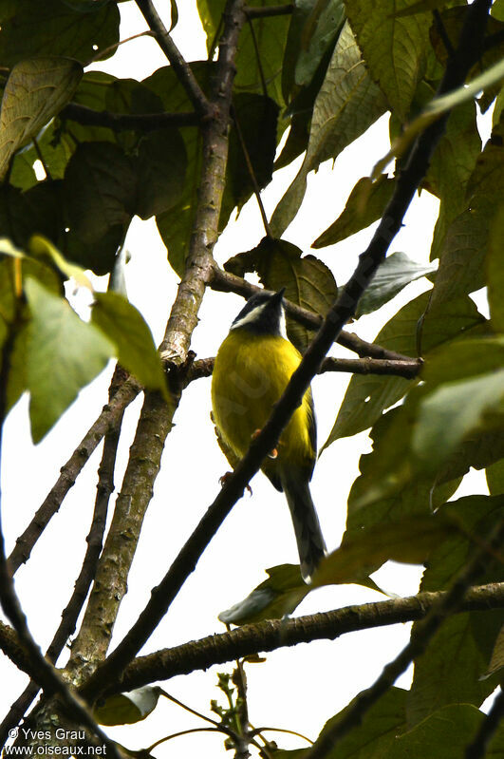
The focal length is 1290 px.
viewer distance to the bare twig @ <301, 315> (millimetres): 442
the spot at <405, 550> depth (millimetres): 253
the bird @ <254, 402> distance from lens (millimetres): 576
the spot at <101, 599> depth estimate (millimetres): 350
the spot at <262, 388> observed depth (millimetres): 577
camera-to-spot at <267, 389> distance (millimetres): 578
